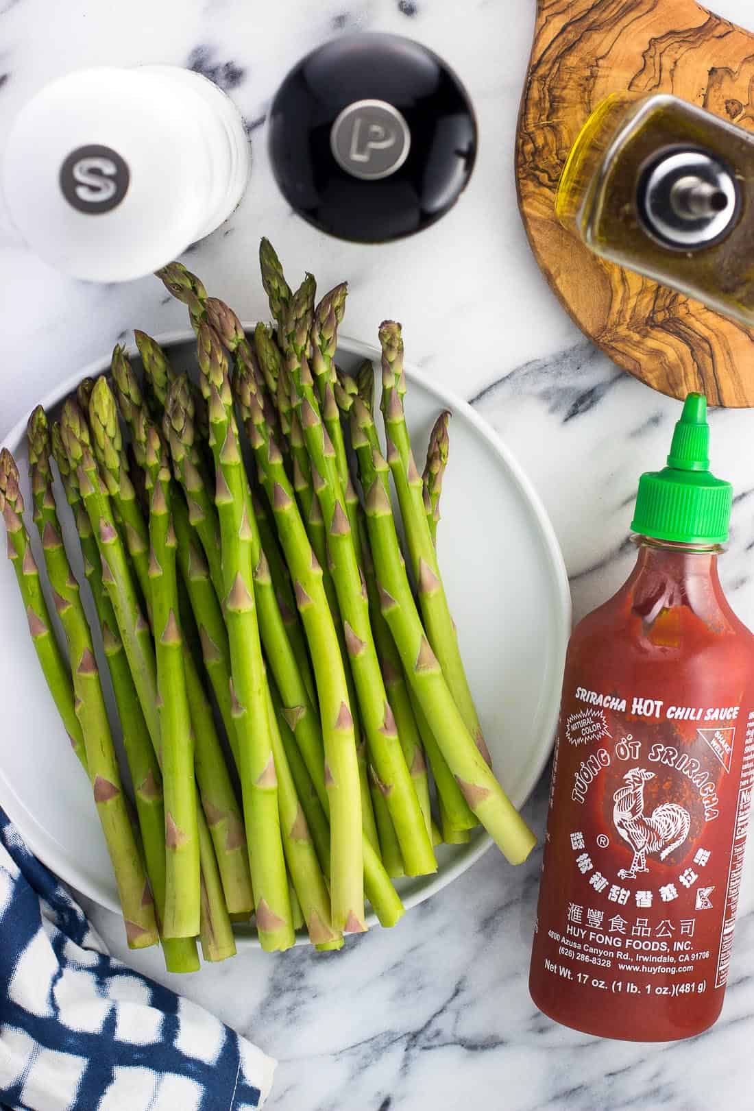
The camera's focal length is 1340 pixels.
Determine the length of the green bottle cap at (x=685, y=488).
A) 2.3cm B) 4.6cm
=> B
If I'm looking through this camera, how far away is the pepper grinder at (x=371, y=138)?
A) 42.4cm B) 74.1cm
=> A
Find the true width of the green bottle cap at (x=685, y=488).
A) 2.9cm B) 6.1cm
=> A
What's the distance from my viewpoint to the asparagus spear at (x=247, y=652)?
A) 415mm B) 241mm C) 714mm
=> A
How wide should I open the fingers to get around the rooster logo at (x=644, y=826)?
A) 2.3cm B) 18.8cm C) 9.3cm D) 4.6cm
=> A
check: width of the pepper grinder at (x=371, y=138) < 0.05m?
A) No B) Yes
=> A
